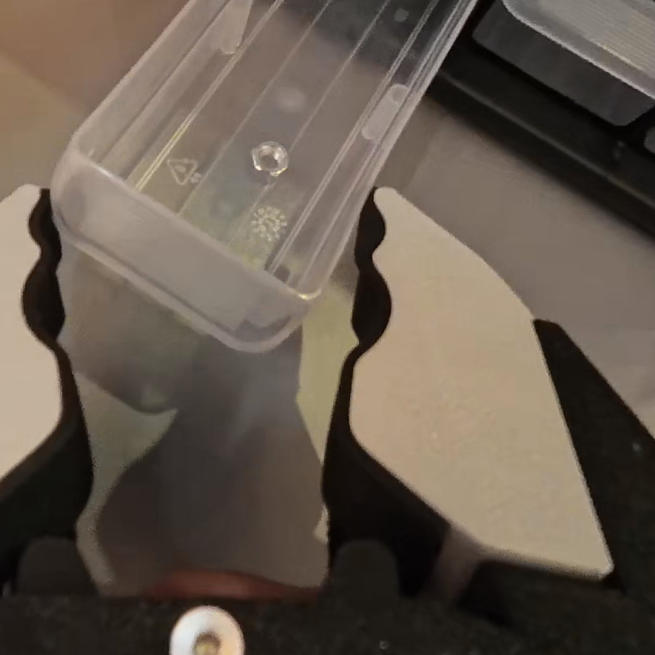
Pixel (405, 499) appears at a camera distance of 7 cm.
Pixel (311, 58) has a depth from the camera of 17 cm.
Measured in 3D, the distance from pixel (32, 131) to pixel (166, 184) is 5 cm.
Measured from the camera, pixel (346, 477) is 8 cm away.
Pixel (32, 131) appears at a camera distance of 16 cm.
Relative to the camera, pixel (101, 86) sits at a depth of 17 cm.
